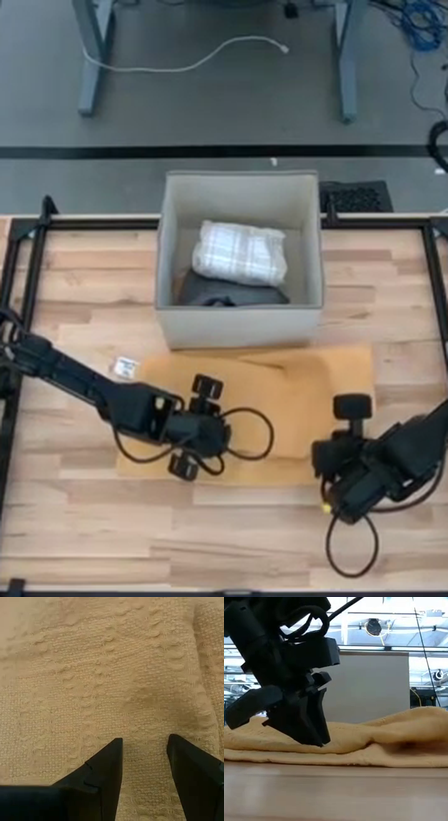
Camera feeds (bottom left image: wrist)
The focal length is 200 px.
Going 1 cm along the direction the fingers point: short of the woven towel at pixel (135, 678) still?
yes
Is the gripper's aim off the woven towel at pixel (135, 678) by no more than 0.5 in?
no
